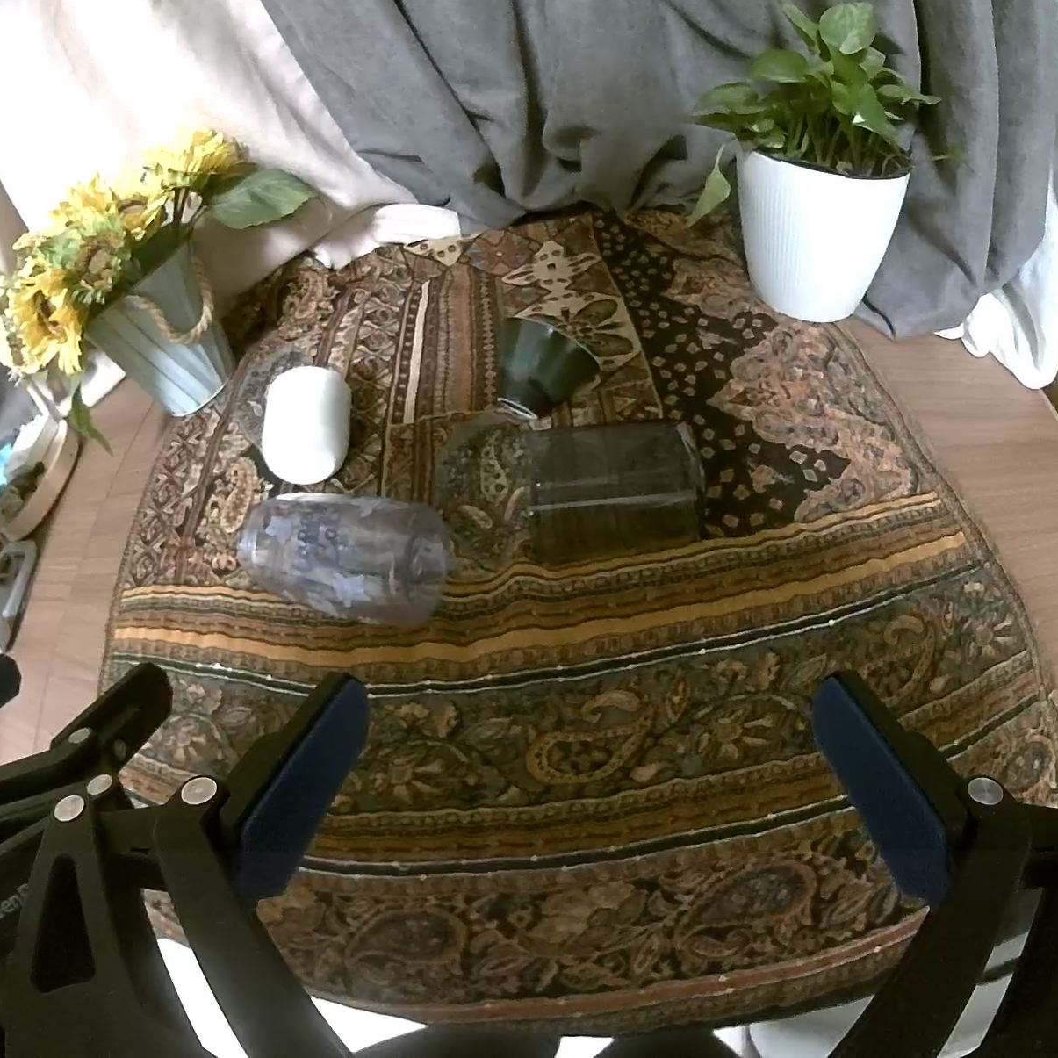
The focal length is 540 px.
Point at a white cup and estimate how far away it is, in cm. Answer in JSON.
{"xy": [306, 422], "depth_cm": 33.6}
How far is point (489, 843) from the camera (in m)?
0.23
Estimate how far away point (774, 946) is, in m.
0.18
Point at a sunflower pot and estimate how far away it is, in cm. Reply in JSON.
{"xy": [161, 334], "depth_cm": 36.0}
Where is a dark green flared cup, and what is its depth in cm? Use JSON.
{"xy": [545, 367], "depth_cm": 34.8}
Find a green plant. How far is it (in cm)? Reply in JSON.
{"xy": [840, 104], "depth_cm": 24.7}
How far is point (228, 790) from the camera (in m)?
0.06
